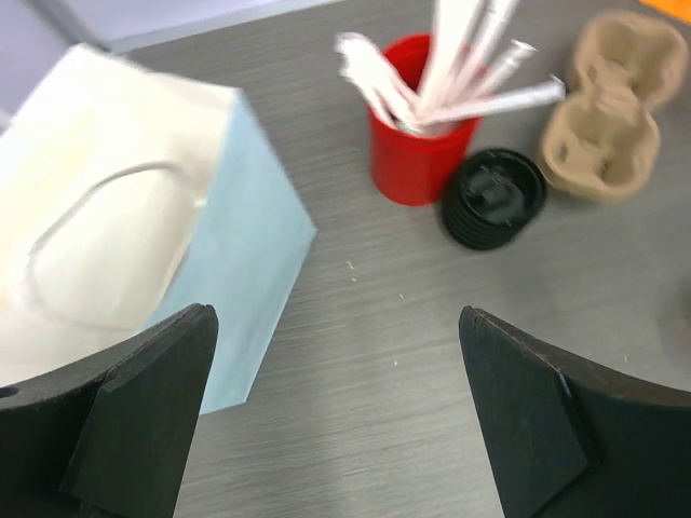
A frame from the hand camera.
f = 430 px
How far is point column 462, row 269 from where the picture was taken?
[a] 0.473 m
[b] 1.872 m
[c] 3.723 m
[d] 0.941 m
[a]
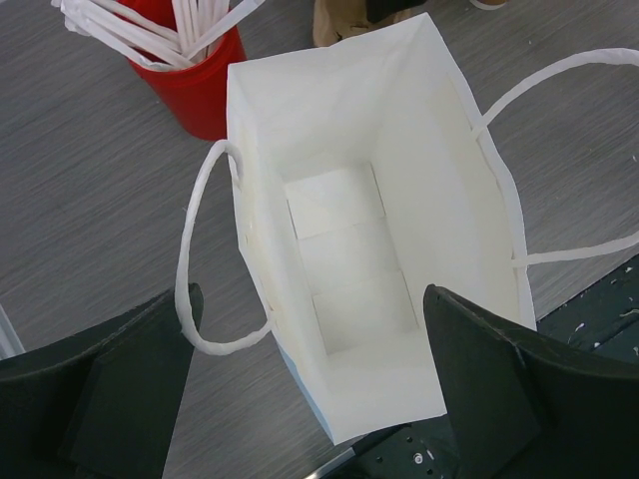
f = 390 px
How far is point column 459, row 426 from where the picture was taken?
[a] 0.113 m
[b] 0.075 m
[a]
